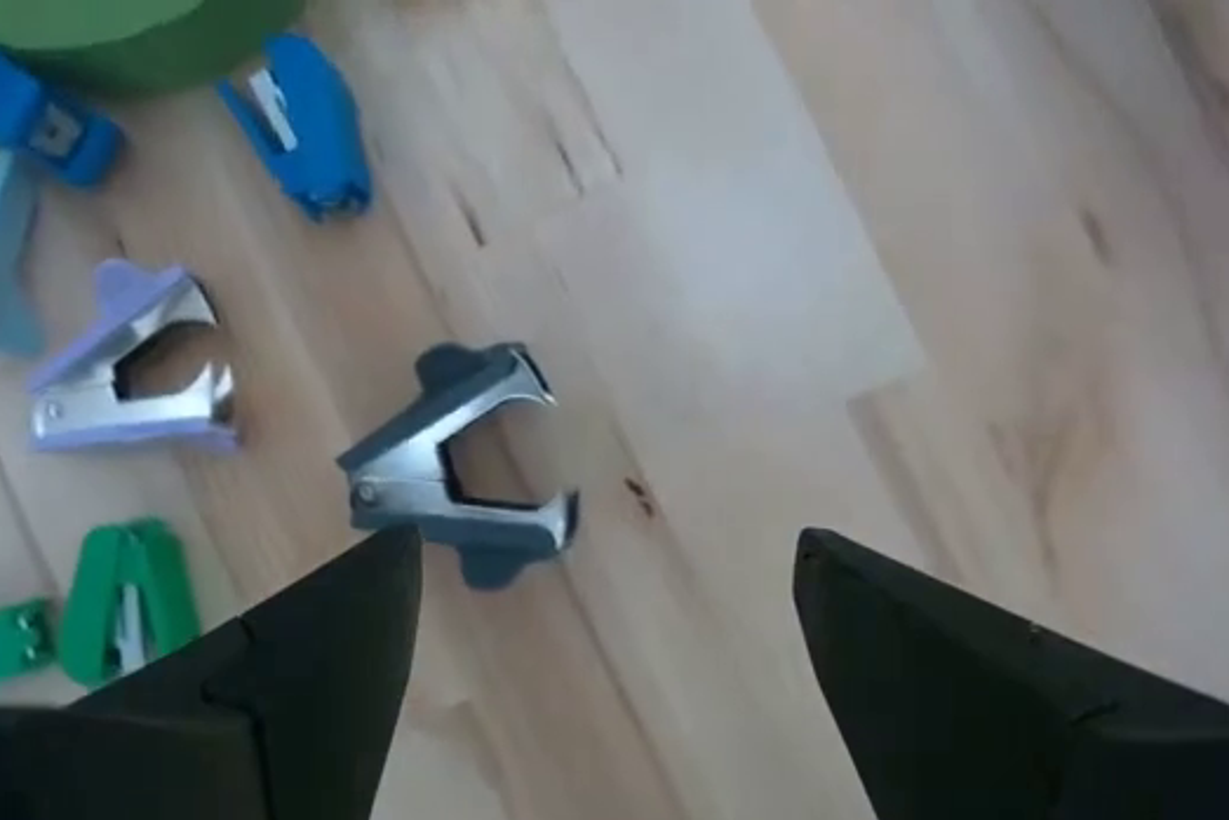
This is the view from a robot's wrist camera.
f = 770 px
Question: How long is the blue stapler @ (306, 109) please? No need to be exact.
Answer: roughly 4cm

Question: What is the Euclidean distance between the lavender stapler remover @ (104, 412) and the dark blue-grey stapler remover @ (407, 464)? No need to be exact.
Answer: roughly 7cm

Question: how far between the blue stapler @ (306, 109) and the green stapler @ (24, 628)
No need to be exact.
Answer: roughly 14cm

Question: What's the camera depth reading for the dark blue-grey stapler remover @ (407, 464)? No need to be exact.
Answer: roughly 17cm

